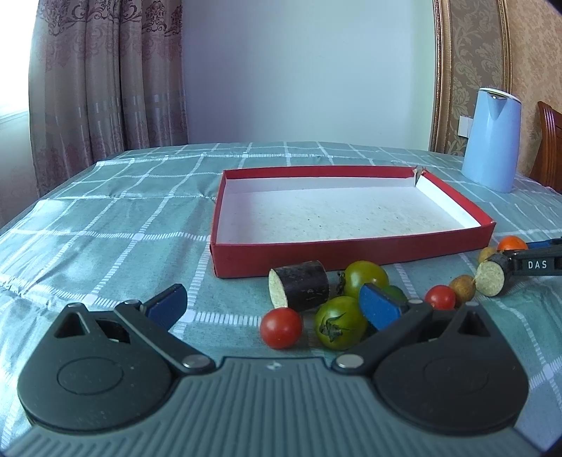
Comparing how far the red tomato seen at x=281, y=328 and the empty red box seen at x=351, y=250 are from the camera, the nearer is the red tomato.
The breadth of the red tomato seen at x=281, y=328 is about 26 mm.
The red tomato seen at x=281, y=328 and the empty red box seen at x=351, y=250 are 97 mm apart.
